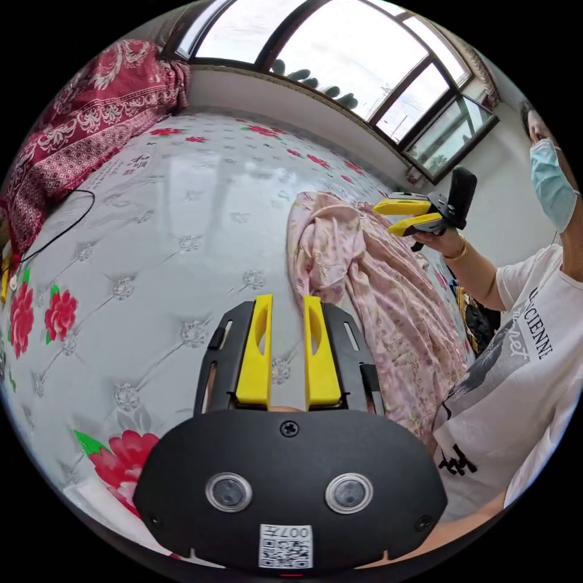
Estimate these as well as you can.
<question>How far does the surface at [264, 201] lie from the point of view of this shot (millimeters)?</question>
<answer>Approximately 305 millimeters</answer>
<question>How far does the surface at [157, 359] lie from the point of view of this shot (millimeters)?</question>
<answer>Approximately 118 millimeters</answer>
<question>How far does the surface at [268, 229] lie from the point of view of this shot (millimeters)?</question>
<answer>Approximately 265 millimeters</answer>
<question>How far does the surface at [175, 235] lie from the point of view of this shot (millimeters)?</question>
<answer>Approximately 183 millimeters</answer>
<question>How far does the surface at [321, 399] lie from the point of view of this shot (millimeters)?</question>
<answer>Approximately 61 millimeters</answer>
<question>How far does the surface at [185, 163] lie from the point of view of this shot (millimeters)?</question>
<answer>Approximately 270 millimeters</answer>
<question>Work out how far the surface at [229, 211] is from the camera's viewpoint. [millimeters]</question>
<answer>Approximately 248 millimeters</answer>
